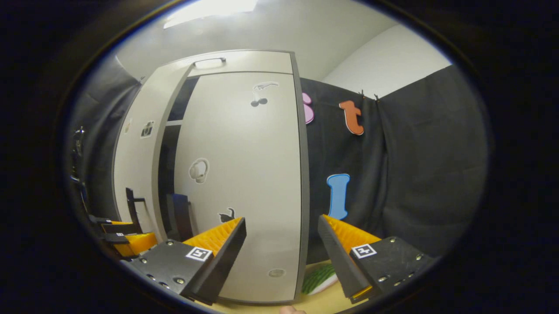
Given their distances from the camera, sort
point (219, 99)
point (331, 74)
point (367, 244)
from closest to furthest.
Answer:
point (367, 244)
point (219, 99)
point (331, 74)

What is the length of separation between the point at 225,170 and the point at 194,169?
2.63 inches

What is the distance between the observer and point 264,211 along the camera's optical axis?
0.248m

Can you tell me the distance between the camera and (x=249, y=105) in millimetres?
288

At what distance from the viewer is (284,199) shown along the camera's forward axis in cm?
25.7

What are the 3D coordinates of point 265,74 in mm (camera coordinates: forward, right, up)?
(320, -40, 267)

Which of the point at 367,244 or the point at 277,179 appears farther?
the point at 277,179

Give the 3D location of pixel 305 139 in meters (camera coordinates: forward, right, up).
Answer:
(0.285, 0.051, 0.049)

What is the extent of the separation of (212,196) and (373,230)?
1.033 m

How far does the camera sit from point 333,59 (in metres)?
1.537

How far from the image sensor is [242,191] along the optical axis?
250 millimetres

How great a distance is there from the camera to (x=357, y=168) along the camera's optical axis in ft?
2.481

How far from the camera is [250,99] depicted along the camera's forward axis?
292 millimetres

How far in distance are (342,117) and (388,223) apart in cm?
89.8

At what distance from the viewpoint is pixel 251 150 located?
10.52 inches

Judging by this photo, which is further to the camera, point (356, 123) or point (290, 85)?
point (356, 123)

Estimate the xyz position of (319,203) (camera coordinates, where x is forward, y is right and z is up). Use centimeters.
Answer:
(67.4, 20.4, -25.3)

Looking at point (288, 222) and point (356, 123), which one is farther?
point (356, 123)

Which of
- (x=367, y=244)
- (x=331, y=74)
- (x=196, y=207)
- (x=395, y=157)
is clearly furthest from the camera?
(x=331, y=74)

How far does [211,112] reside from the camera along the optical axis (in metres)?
0.272

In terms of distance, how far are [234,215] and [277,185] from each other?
10.9cm

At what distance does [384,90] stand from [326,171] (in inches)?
43.06

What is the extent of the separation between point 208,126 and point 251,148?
4.45 inches
